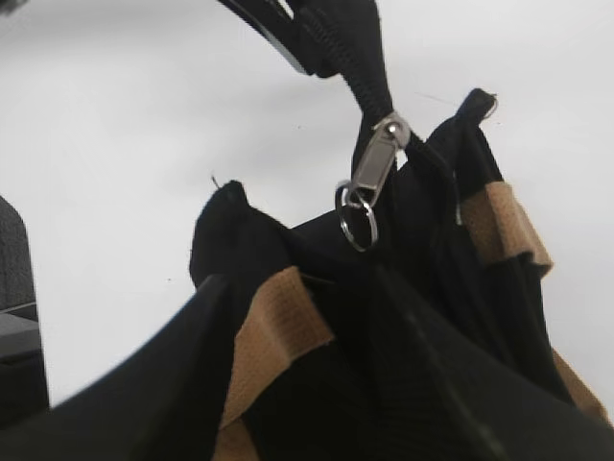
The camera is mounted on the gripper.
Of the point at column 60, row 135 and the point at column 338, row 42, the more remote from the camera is the point at column 60, row 135.
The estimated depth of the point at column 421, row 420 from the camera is 8 cm.
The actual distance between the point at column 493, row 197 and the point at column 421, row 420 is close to 11 cm.
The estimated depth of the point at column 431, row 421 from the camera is 8 cm.
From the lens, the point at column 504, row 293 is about 16 cm away.
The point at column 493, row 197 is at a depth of 17 cm.
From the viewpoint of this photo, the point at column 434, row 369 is 8 cm away.
